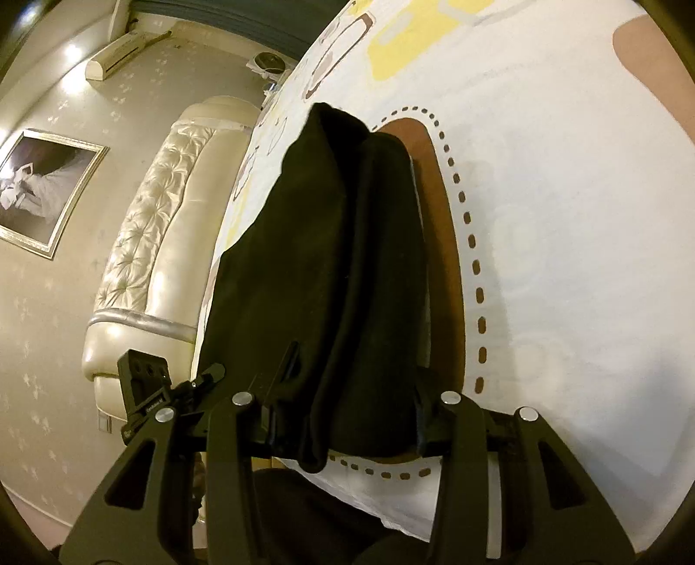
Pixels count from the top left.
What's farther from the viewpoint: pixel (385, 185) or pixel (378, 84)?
pixel (378, 84)

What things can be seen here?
A folded black cloth, a white patterned sheet on a bed, a cream padded headboard, a framed picture, a wall-mounted air conditioner and black gripper parts are in view.

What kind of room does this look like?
It looks like a bedroom with patterned wallpaper.

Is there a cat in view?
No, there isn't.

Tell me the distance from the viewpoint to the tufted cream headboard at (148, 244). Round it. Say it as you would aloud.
ninety-seven centimetres

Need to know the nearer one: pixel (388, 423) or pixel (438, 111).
pixel (388, 423)

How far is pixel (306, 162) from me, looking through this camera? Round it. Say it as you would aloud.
thirteen centimetres

